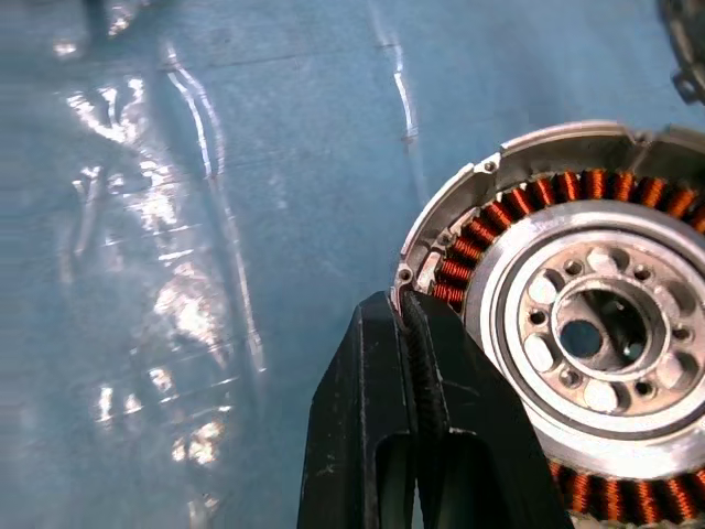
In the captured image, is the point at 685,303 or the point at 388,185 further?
the point at 388,185

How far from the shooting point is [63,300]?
0.345ft

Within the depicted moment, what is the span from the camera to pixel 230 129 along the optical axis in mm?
132

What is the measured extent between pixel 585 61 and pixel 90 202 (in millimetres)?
188

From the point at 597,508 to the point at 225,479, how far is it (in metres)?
0.081

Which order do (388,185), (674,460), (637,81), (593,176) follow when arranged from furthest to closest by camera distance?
(637,81) > (388,185) > (593,176) > (674,460)

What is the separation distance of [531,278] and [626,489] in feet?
0.155

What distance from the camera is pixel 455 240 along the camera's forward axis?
0.364 ft

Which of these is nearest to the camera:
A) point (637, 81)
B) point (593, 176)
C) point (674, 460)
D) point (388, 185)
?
point (674, 460)

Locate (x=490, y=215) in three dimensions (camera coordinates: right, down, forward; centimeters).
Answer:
(3.6, -1.3, 11.1)

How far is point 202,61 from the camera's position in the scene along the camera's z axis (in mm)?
138

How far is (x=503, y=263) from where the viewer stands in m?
0.105

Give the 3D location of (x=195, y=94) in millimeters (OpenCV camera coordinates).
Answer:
(-48, -54, 134)

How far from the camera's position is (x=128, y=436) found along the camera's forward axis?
0.099m

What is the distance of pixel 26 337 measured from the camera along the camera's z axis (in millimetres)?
101

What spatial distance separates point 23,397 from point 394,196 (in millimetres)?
110

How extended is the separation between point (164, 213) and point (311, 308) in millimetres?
48

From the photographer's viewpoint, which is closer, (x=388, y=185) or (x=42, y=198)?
(x=42, y=198)

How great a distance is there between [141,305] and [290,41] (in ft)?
0.330

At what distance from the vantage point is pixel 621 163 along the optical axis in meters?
0.109

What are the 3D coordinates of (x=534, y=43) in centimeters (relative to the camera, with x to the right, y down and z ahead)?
(7.4, -9.0, 17.2)

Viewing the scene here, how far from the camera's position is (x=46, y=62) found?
0.122 meters

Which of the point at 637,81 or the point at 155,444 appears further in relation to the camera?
the point at 637,81
